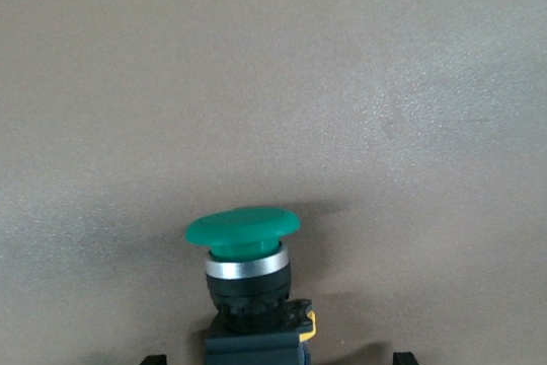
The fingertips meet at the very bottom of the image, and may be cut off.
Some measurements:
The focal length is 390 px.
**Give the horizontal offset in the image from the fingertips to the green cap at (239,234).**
11 millimetres left

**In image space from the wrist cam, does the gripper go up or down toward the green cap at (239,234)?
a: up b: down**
a

